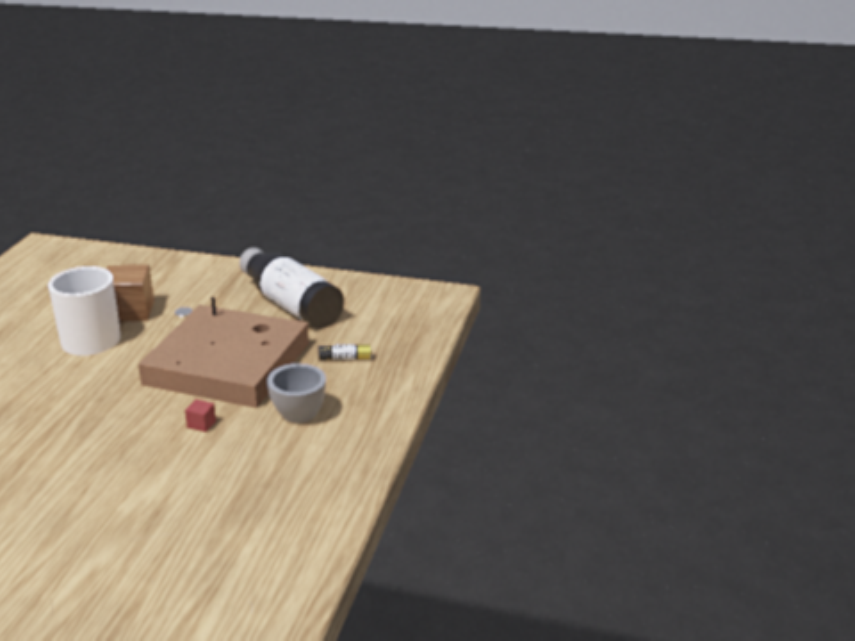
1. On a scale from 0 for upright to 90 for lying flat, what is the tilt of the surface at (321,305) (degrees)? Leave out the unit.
1
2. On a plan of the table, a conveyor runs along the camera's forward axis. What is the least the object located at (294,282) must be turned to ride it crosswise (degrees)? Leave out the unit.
49
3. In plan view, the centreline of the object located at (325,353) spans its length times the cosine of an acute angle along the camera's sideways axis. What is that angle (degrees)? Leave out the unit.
2
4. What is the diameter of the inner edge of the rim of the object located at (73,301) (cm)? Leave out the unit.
5
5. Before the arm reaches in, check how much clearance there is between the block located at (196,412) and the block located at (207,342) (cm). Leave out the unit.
3
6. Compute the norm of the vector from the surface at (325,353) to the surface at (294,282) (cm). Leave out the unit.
10
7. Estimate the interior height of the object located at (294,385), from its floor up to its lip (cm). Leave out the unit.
3
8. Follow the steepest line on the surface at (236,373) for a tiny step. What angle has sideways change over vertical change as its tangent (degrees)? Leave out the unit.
88
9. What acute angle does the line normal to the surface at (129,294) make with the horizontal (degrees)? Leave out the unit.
0
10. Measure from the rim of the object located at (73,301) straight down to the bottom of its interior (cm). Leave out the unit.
6
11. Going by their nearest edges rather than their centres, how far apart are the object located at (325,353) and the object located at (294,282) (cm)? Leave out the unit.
4
